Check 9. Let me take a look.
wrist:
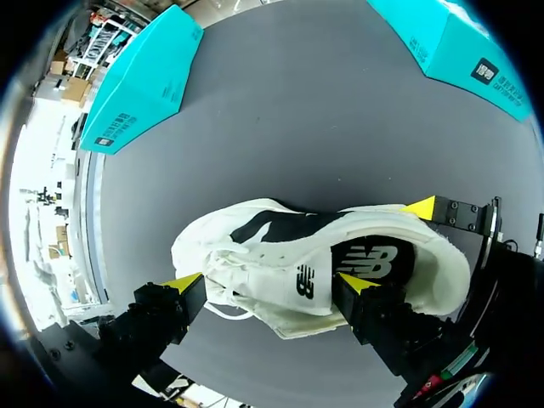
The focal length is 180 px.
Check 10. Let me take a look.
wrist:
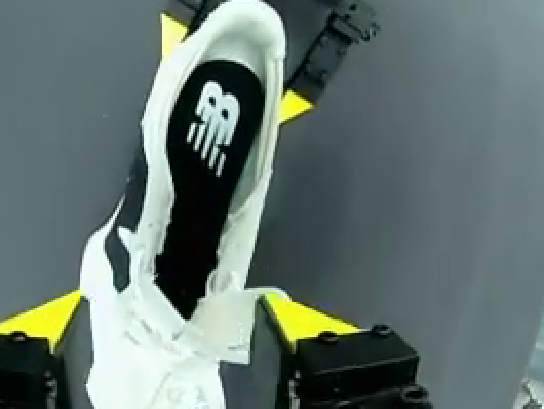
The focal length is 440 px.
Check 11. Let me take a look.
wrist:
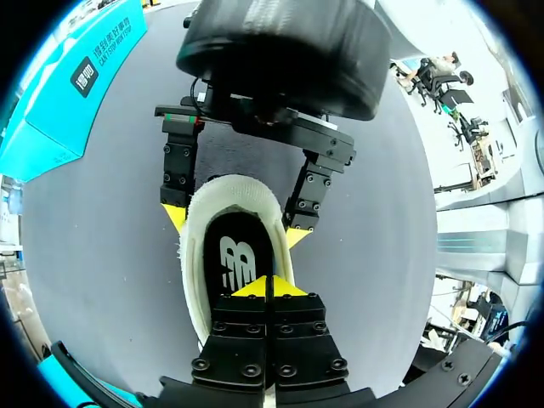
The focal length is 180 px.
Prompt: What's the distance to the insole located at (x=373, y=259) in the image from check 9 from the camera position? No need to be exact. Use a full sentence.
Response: In camera coordinates, the insole located at (x=373, y=259) in the image from check 9 has a depth of 13 cm.

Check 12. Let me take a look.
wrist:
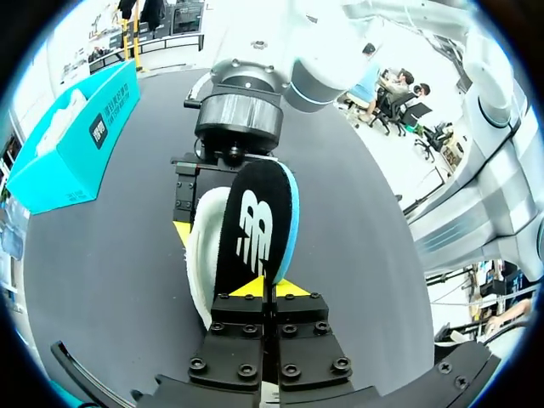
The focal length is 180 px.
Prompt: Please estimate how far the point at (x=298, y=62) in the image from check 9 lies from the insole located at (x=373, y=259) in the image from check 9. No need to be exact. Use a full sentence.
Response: The 3D distance between the point at (x=298, y=62) in the image from check 9 and the insole located at (x=373, y=259) in the image from check 9 comes to 27 cm.

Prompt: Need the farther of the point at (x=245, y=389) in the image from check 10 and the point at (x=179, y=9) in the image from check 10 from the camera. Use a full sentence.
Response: Between the point at (x=245, y=389) in the image from check 10 and the point at (x=179, y=9) in the image from check 10, the more distant from the lens is the point at (x=245, y=389) in the image from check 10.

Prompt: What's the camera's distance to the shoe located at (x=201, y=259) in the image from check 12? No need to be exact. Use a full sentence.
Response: The range from the camera to the shoe located at (x=201, y=259) in the image from check 12 is 15 cm.

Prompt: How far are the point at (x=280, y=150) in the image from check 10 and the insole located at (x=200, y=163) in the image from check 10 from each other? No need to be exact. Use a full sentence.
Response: distance from the point at (x=280, y=150) in the image from check 10 to the insole located at (x=200, y=163) in the image from check 10 is roughly 8 cm

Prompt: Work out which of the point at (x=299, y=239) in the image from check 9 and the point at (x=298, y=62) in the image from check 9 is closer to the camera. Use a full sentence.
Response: Looking at the point at (x=299, y=239) in the image from check 9 and the point at (x=298, y=62) in the image from check 9, what sits nearer the lens is the point at (x=299, y=239) in the image from check 9.

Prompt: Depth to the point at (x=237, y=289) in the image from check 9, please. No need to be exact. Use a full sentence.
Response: From where the picture was taken, the point at (x=237, y=289) in the image from check 9 is about 13 cm away.

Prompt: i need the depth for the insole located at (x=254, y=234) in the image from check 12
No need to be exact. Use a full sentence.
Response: Along the camera's viewing axis, the insole located at (x=254, y=234) in the image from check 12 is 11 cm out.

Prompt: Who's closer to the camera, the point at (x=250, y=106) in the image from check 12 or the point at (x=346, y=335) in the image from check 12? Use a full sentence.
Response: Looking at the point at (x=250, y=106) in the image from check 12 and the point at (x=346, y=335) in the image from check 12, what sits nearer the lens is the point at (x=250, y=106) in the image from check 12.

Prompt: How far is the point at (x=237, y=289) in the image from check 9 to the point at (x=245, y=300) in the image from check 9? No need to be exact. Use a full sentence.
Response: The vector from the point at (x=237, y=289) in the image from check 9 to the point at (x=245, y=300) in the image from check 9 has a length of 1 cm.

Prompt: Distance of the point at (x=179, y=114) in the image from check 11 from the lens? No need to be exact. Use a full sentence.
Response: The estimated depth of the point at (x=179, y=114) in the image from check 11 from the camera is 9 cm.

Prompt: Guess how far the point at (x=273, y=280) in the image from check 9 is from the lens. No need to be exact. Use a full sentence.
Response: The scene depth at the point at (x=273, y=280) in the image from check 9 is 11 cm.

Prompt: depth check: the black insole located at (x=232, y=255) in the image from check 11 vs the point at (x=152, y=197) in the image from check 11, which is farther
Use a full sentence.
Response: Between the black insole located at (x=232, y=255) in the image from check 11 and the point at (x=152, y=197) in the image from check 11, the object deeper in the scene is the point at (x=152, y=197) in the image from check 11.

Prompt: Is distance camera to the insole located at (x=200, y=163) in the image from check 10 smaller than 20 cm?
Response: No.

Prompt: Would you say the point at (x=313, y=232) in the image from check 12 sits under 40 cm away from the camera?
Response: Yes.

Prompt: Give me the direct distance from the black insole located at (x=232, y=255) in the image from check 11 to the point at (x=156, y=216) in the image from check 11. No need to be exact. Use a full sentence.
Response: Measured point to point, the black insole located at (x=232, y=255) in the image from check 11 and the point at (x=156, y=216) in the image from check 11 are 10 cm apart.

